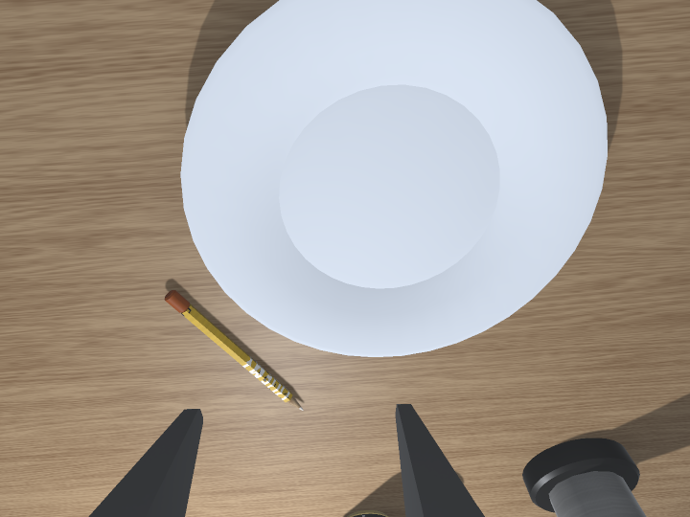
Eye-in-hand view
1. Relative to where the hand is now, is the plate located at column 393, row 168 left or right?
right
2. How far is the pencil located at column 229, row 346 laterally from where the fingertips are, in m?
0.056 metres left
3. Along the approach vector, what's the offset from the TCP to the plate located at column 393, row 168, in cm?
11.2 centimetres
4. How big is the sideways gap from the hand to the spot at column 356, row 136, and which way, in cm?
2.0 centimetres right
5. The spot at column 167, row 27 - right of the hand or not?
no
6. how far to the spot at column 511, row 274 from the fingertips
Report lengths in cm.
15.0 centimetres
